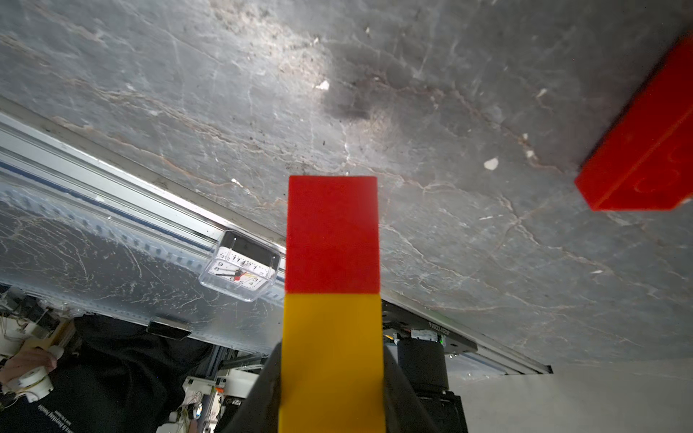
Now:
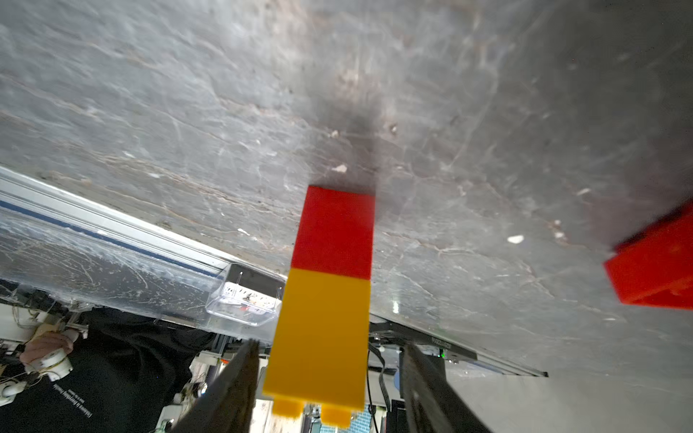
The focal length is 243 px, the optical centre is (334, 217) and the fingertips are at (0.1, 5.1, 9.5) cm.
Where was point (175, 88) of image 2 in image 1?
[175, 1]
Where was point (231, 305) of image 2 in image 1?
[224, 276]
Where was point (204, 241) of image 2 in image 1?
[199, 202]
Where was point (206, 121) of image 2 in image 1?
[201, 37]
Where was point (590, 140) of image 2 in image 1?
[536, 27]
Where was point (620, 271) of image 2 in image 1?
[588, 183]
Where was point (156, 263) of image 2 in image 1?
[151, 237]
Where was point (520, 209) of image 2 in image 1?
[490, 122]
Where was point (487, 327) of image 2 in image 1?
[481, 299]
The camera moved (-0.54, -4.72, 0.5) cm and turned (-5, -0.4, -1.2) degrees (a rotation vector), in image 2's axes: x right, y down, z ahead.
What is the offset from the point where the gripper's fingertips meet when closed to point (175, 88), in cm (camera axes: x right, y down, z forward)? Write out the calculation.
Match in image 1: (175, 1)
Lens distortion: small
Without the rotation = (175, 1) rotated by (5, 0.4, 1.2) degrees = (169, -43)
Parallax in y = -43 - 88 = -131 px
Pixels from centre = -43 - 217 = -260 px
Depth = (focal length * move down - pixels from centre * move ahead) / parallax = (243 * (-4.72) - (-260) * 0.5) / (-131) = (-1146.96 - (-130)) / (-131) = -1016.96 / (-131) = 7.8 cm
Right of the camera: about -5.1 cm
Down from the camera: about -3.9 cm
From the fingertips = (right, down, depth) - fingertips = (-5.1, -3.9, 7.8) - (0.1, 5.1, 9.5) = (-5.2, -9.0, -1.7) cm
Between the fingers? no
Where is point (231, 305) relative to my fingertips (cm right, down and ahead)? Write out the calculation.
Match in image 1: (224, 276)
Lens distortion: small
Without the rotation = (224, 276) rotated by (5, 0.4, 1.2) degrees = (227, 252)
Parallax in y = 252 - 305 = -53 px
Pixels from centre = 252 - 217 = 35 px
Depth = (focal length * move down - pixels from centre * move ahead) / parallax = (243 * (-4.72) - 35 * 0.5) / (-53) = (-1146.96 - 17.5) / (-53) = -1164.46 / (-53) = 22.0 cm
Right of the camera: about -9.3 cm
Down from the camera: about 7.5 cm
From the fingertips = (right, down, depth) - fingertips = (-9.3, 7.5, 22.0) - (0.1, 5.1, 9.5) = (-9.4, 2.4, 12.5) cm
Between the fingers? no
